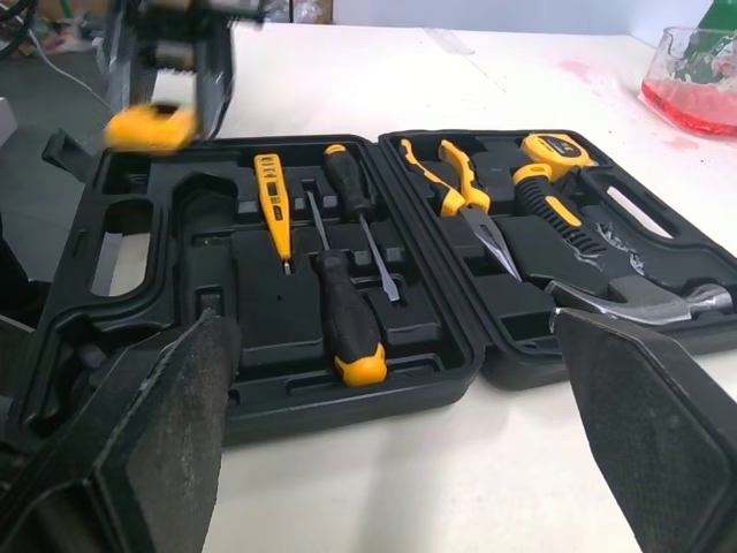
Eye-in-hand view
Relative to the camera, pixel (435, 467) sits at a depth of 18.5 cm.
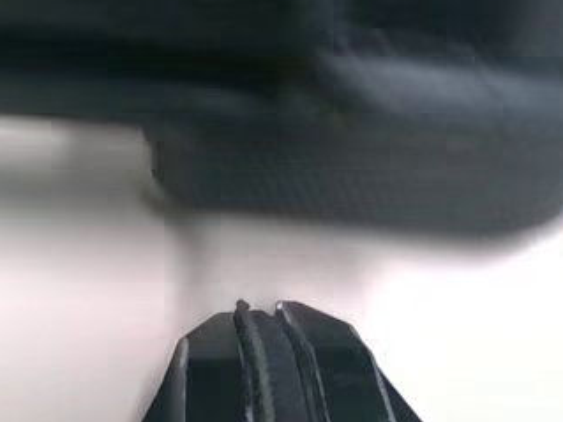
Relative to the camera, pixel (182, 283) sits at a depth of 9.6 cm.
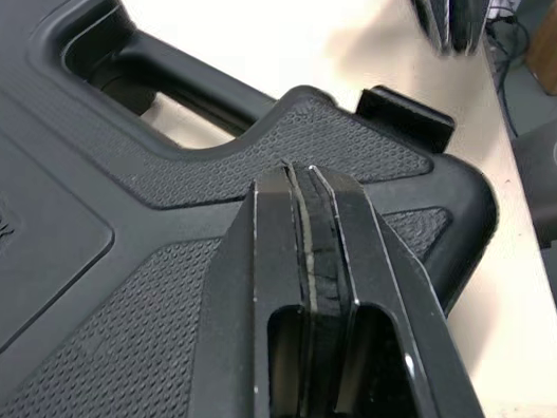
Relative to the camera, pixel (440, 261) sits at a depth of 8.6 cm.
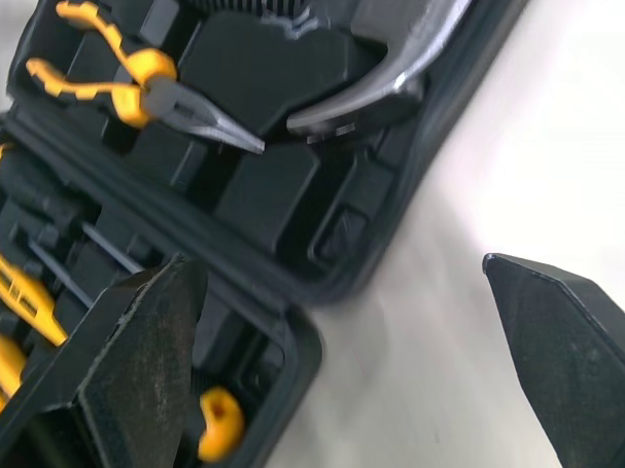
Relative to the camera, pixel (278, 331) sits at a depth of 13.9 cm.
